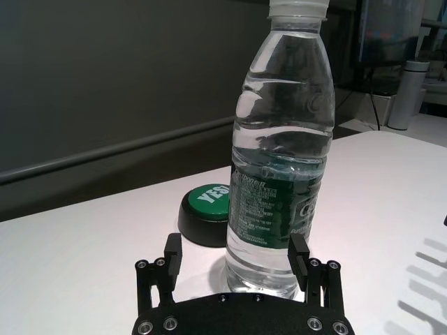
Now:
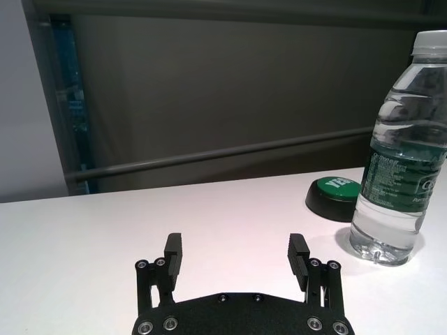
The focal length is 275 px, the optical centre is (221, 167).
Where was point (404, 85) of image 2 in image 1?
[263, 65]
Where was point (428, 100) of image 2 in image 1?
[297, 88]
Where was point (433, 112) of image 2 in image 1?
[305, 106]
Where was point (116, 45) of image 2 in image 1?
out of view
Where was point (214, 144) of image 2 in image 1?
[90, 143]
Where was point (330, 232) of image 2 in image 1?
[204, 269]
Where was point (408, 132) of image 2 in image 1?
[275, 140]
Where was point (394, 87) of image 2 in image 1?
[252, 69]
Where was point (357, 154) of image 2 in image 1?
hidden
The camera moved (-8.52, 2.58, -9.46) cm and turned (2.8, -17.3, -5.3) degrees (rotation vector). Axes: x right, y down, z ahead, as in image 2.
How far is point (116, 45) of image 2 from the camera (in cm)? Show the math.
In image 1: out of view, so can't triangulate
Depth by eye: about 65.9 cm
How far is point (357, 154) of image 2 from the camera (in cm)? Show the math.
In image 1: hidden, so can't triangulate
Depth by eye: about 111.8 cm
